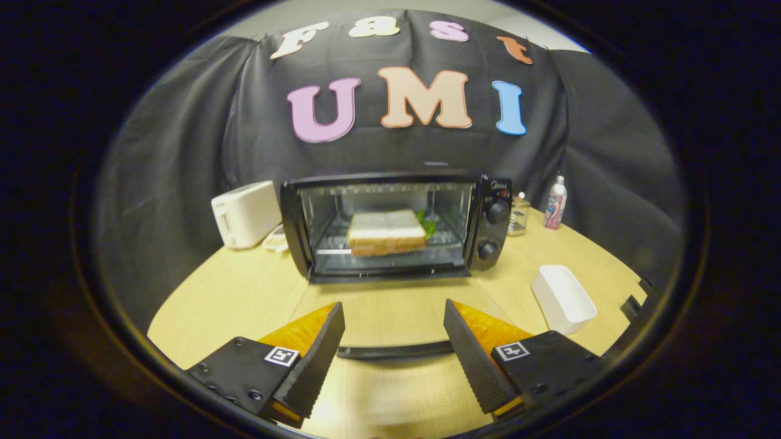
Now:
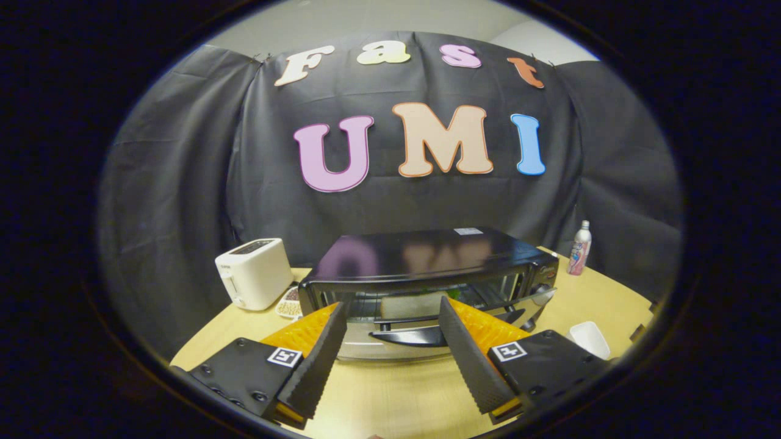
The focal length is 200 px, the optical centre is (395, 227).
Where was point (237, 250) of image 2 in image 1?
[231, 192]
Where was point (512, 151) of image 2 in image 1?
[493, 111]
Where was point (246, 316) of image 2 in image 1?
[235, 255]
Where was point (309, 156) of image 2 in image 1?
[300, 112]
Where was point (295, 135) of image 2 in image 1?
[288, 97]
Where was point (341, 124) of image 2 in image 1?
[331, 85]
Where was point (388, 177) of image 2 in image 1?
[372, 128]
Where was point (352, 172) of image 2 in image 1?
[339, 124]
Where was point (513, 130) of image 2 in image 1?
[494, 94]
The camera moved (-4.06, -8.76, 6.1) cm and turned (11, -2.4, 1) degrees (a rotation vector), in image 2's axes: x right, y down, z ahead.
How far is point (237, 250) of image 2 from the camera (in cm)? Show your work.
Same point in image 1: (231, 192)
Lens distortion: too large to triangulate
Estimated depth: about 41.0 cm
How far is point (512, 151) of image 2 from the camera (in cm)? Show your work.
Same point in image 1: (493, 111)
Lens distortion: too large to triangulate
Estimated depth: about 63.1 cm
